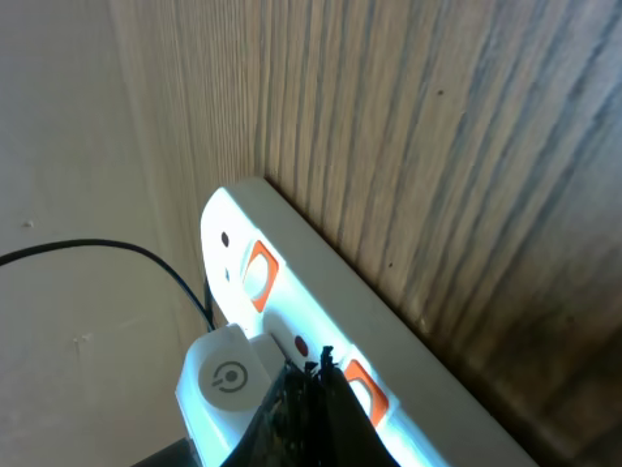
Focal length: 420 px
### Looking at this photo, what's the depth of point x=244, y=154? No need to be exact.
About 19 cm from the camera.

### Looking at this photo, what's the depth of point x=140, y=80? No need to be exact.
About 33 cm from the camera.

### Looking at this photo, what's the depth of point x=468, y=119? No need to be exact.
About 8 cm from the camera.

